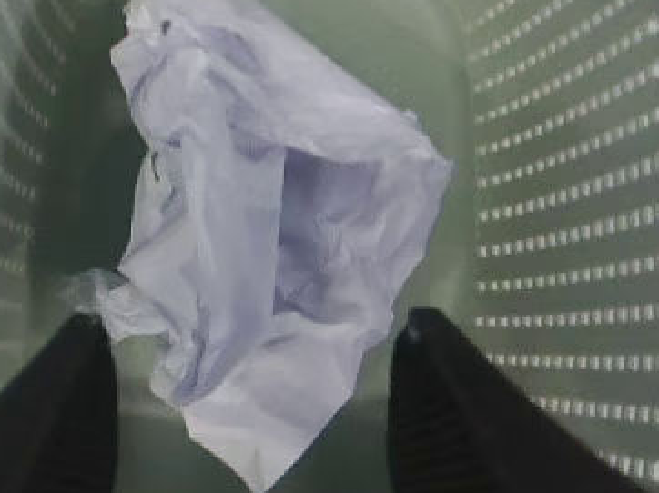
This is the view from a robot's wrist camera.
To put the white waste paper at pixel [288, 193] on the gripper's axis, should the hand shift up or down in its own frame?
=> down
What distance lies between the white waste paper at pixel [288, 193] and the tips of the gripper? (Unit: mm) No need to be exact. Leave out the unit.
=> 94
